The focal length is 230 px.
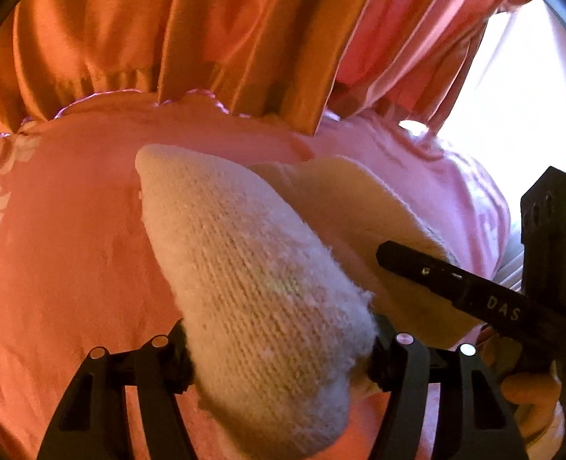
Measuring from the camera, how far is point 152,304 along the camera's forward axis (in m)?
0.18

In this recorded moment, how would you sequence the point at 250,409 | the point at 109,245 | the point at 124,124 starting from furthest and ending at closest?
the point at 124,124
the point at 109,245
the point at 250,409

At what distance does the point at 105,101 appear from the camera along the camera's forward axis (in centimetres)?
30.3

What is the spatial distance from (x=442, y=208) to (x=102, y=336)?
0.66m

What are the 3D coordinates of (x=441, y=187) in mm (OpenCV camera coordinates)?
(450, -122, 544)

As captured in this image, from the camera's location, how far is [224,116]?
0.39m

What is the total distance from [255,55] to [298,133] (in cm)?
17.5

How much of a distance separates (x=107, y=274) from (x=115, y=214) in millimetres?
74

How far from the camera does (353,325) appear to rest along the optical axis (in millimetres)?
79

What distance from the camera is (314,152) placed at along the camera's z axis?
0.40 m

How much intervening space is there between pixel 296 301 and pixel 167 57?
1.379 feet

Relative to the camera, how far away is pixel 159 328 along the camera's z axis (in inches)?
6.54

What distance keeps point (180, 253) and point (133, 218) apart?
17.6 cm

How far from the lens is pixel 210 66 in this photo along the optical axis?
364 mm

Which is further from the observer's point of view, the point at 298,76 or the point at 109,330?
the point at 298,76

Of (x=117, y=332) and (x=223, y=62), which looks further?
(x=223, y=62)

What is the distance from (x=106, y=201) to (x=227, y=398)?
0.26m

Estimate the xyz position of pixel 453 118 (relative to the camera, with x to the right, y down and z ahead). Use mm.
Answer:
(653, -430, 641)

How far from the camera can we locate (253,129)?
1.289 ft

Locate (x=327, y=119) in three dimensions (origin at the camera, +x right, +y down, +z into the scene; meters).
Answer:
(0.106, -0.263, 0.503)

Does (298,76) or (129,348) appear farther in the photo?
(298,76)

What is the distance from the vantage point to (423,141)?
2.194 ft

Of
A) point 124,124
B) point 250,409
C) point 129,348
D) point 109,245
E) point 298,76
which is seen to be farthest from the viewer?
point 298,76
